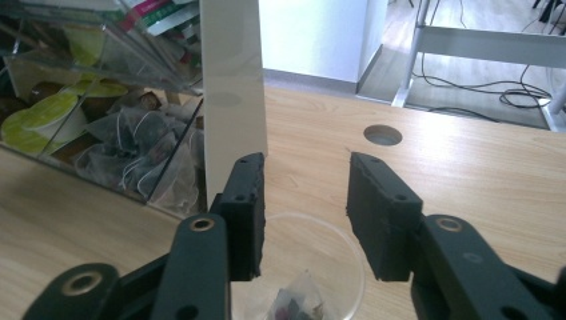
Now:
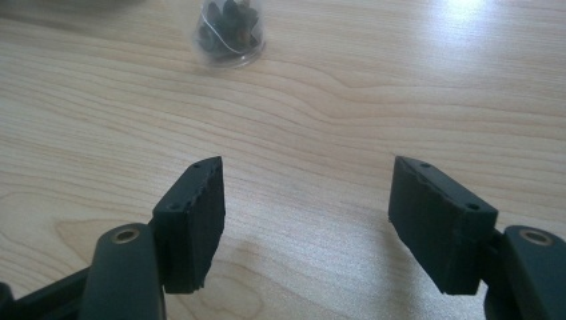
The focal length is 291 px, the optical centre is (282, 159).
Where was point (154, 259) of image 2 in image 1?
on the gripper
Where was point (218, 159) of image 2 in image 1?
on the gripper
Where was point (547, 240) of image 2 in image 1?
on the gripper
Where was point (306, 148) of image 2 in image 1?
out of view
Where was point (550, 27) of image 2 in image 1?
out of view
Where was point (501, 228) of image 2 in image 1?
on the gripper
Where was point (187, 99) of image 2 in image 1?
out of view
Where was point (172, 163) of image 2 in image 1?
out of view
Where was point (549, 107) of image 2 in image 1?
out of view
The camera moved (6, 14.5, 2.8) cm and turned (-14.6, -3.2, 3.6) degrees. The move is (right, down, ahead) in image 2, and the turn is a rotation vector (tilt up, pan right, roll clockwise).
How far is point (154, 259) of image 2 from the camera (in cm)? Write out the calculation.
In image 1: it moves with the camera, so can't triangulate
Depth by eye ~ 5.8 cm
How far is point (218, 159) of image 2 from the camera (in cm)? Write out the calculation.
In image 1: it moves with the camera, so can't triangulate
Depth by eye ~ 9.4 cm
